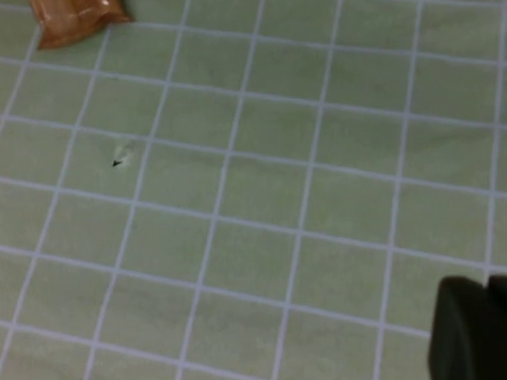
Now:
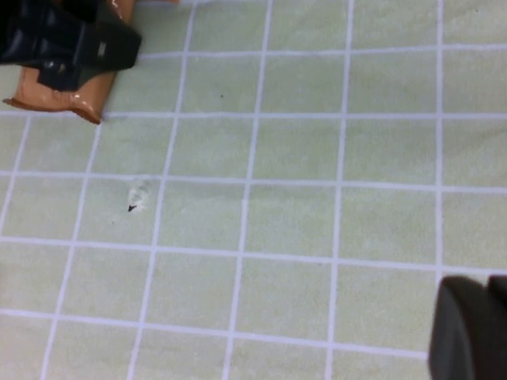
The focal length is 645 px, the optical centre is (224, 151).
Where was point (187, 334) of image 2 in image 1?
[158, 283]
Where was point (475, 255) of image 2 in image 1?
[422, 240]
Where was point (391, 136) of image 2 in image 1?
[361, 127]
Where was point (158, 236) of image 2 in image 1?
[139, 192]
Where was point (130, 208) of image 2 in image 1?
[115, 164]
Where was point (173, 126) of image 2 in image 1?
[163, 93]
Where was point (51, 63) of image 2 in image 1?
moved
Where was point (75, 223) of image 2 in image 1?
[61, 171]
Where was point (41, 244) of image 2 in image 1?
[26, 187]
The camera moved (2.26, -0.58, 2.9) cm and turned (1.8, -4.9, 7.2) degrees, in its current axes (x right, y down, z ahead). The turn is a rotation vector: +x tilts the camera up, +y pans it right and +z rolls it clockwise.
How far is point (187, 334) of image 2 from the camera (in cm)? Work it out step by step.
Match in image 1: (158, 283)
Lens distortion: small
With the camera's turn undone = (158, 283) rotated by (-1.8, 4.9, -7.2) degrees = (231, 307)
Parallax in x = 231 - 187 = 44 px
Pixels from centre = 231 - 224 = 7 px
Depth = (focal length · move right - pixels from centre · move ahead) / parallax = (645 · 2.26 - 7 · 2.9) / 44 = (1457.7 - 20.3) / 44 = 1437.4 / 44 = 32.7 cm
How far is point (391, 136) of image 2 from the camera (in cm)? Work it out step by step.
Match in image 1: (361, 127)
Lens distortion: small
With the camera's turn undone = (361, 127) rotated by (-1.8, 4.9, -7.2) degrees = (417, 126)
Parallax in x = 417 - 391 = 26 px
Pixels from centre = 417 - 224 = 193 px
Depth = (focal length · move right - pixels from centre · move ahead) / parallax = (645 · 2.26 - 193 · 2.9) / 26 = (1457.7 - 559.7) / 26 = 898 / 26 = 34.5 cm
